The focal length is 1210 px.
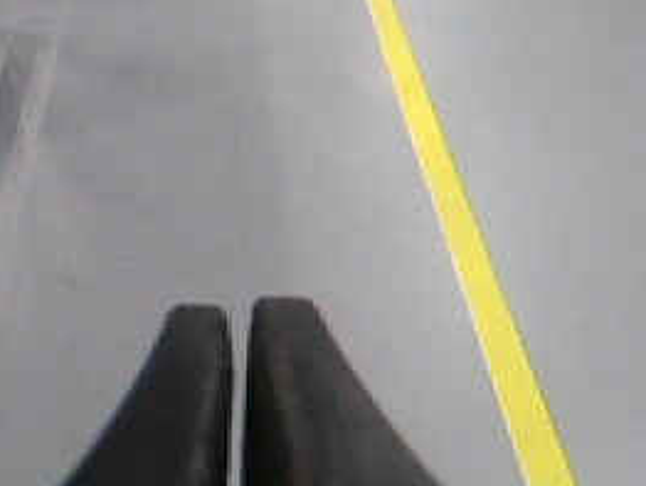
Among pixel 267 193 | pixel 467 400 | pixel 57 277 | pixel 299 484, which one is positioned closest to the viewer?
pixel 299 484

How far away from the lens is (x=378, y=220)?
72.29 inches

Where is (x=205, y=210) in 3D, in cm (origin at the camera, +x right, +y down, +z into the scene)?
(-17.4, -4.7, 183.4)

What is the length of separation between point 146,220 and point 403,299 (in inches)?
15.83

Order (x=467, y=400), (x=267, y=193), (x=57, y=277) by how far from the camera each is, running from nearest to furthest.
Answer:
(x=467, y=400), (x=57, y=277), (x=267, y=193)

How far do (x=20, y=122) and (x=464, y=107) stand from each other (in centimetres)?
76.6

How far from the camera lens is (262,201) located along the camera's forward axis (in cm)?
186.8

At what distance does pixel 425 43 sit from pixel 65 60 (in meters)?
0.691

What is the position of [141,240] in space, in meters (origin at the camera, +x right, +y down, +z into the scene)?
(-0.260, -0.003, 1.763)

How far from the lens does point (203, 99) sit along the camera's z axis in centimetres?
212.3

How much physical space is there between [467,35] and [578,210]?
62.7cm

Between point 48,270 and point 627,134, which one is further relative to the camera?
point 627,134

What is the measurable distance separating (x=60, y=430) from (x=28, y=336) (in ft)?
0.589

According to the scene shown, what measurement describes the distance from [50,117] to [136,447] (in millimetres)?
2021

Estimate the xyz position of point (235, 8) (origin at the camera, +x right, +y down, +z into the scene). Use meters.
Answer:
(-0.177, -0.476, 2.463)

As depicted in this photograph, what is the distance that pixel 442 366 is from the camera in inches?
61.84

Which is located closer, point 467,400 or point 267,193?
point 467,400

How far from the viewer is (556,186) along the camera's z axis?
6.371 ft

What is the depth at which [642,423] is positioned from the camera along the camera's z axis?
1507 mm

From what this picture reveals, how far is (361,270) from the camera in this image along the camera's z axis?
5.678 ft

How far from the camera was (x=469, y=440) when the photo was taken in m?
1.467

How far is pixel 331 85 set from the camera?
7.182ft

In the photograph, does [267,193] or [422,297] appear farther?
[267,193]
